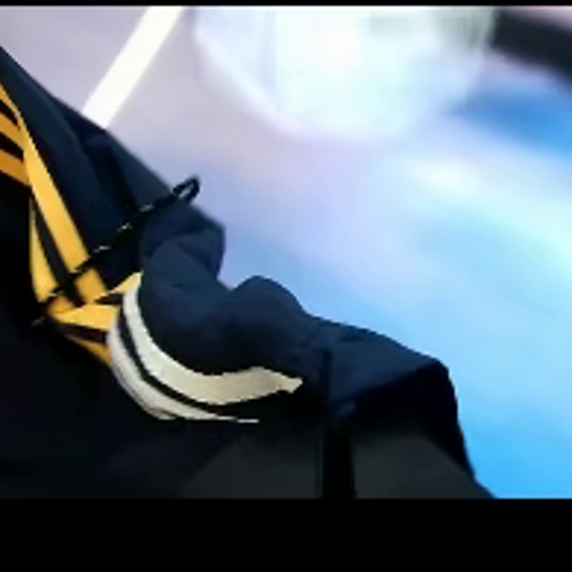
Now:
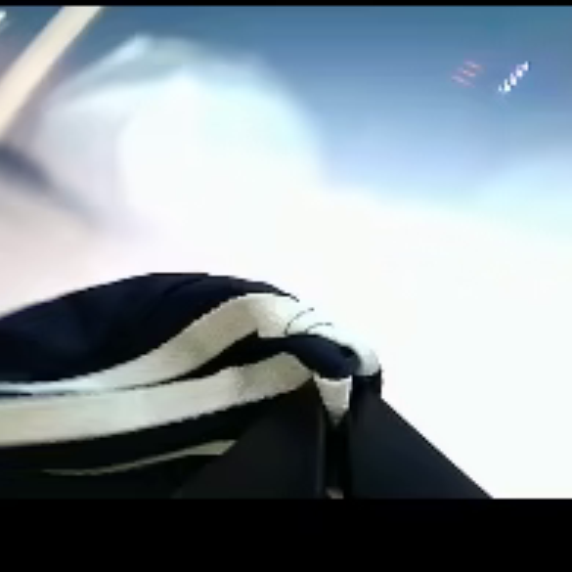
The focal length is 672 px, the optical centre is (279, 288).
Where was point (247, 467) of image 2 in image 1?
on the gripper
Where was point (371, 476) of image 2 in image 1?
on the gripper
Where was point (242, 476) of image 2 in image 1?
on the gripper
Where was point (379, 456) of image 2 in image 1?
on the gripper
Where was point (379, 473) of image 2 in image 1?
on the gripper
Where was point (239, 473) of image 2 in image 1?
on the gripper
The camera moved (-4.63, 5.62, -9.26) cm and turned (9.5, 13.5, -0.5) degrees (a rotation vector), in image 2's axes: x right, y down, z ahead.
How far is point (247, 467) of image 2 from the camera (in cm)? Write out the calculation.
Same point in image 1: it moves with the camera, so can't triangulate
Depth by eye ~ 11.2 cm
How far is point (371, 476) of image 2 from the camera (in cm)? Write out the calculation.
Same point in image 1: it moves with the camera, so can't triangulate
Depth by eye ~ 11.2 cm
